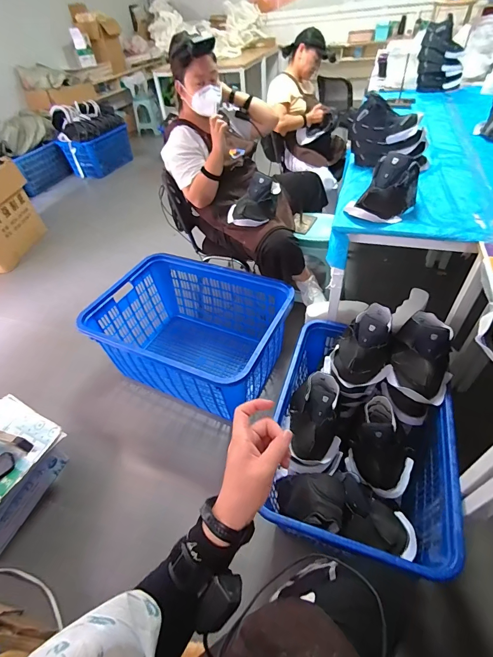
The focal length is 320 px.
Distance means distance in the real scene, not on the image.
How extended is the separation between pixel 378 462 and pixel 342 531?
0.739 ft

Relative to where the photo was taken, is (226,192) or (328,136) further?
(328,136)

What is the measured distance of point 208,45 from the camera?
123.8 centimetres

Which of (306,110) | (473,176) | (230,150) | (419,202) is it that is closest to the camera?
(419,202)

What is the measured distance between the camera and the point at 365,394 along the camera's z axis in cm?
112.2

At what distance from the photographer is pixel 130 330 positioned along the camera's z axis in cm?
166.5

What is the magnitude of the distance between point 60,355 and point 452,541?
185.5 centimetres

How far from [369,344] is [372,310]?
0.152m

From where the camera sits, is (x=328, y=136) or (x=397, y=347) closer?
(x=397, y=347)

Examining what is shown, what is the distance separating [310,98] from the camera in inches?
82.14

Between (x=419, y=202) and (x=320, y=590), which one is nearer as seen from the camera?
(x=320, y=590)

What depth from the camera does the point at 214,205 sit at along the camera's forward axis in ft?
4.878

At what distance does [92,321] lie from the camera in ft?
4.757

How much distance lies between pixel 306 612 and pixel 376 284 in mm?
1972

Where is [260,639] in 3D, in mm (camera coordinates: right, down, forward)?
(23, 516, 532)

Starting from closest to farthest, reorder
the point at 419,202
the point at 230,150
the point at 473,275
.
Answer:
the point at 473,275, the point at 419,202, the point at 230,150

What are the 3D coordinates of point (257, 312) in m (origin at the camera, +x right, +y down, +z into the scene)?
(0.053, -0.082, 1.626)

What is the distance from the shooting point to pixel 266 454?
0.388 meters

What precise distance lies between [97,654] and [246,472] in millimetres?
194

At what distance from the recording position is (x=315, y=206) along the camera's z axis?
71.63 inches

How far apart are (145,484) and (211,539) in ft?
3.722

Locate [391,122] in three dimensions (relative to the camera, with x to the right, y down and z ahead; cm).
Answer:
(55.4, -78.7, 122.5)

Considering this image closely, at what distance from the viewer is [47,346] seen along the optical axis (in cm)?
180.5
